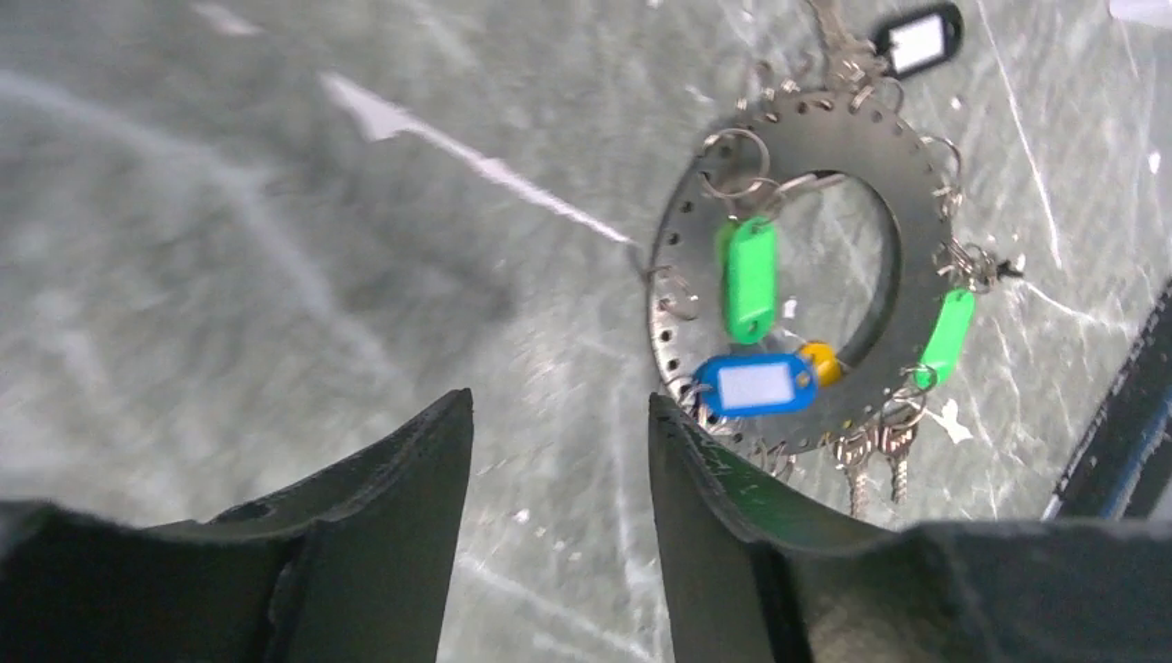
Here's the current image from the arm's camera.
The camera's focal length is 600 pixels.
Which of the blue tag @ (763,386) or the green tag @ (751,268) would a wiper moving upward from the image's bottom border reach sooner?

the blue tag

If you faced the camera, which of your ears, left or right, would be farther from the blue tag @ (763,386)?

right

